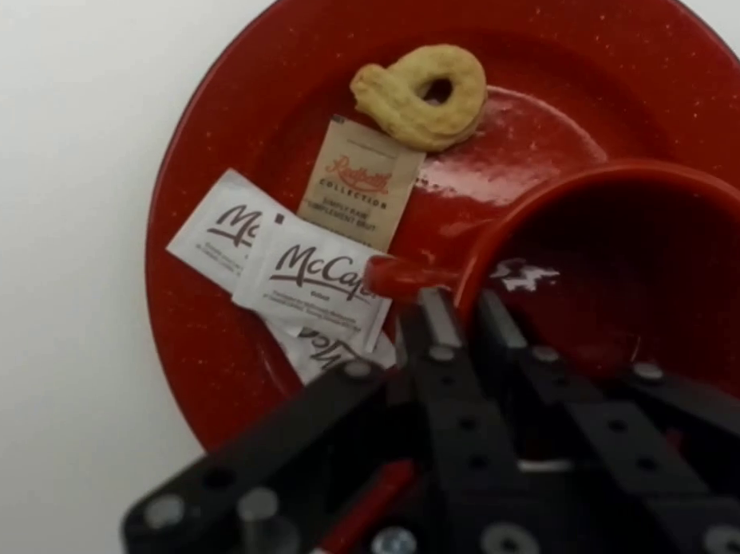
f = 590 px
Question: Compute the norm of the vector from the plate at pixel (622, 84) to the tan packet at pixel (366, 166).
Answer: 4.3in

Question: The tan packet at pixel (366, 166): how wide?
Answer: 1.7in

